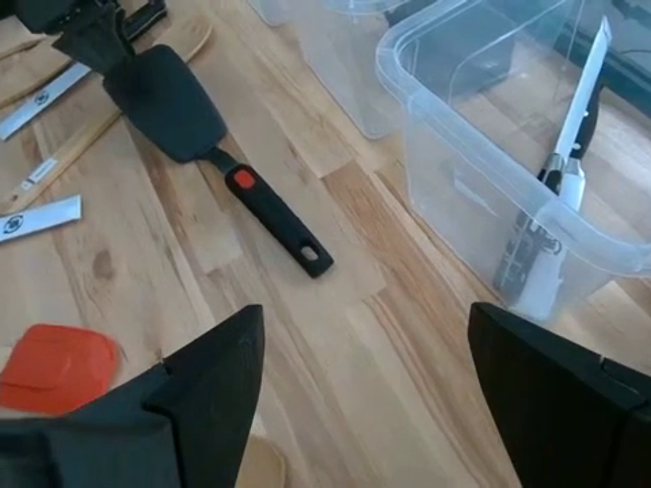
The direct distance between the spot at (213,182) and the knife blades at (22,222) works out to 18.0 cm.
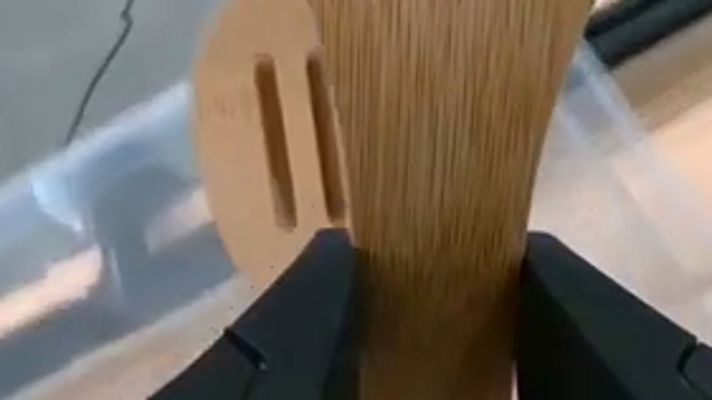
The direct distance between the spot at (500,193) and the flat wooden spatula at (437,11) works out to 2.3 cm.
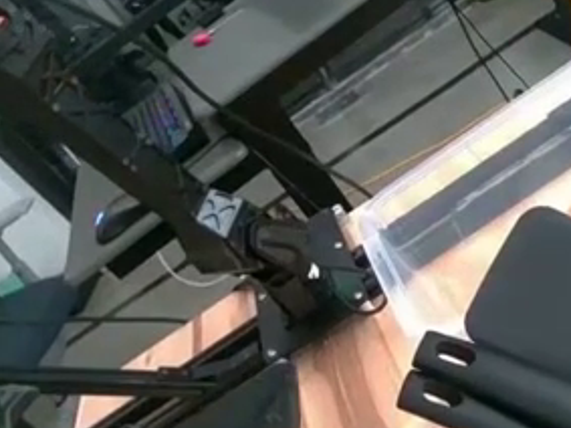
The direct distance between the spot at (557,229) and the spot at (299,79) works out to 80.9 cm.
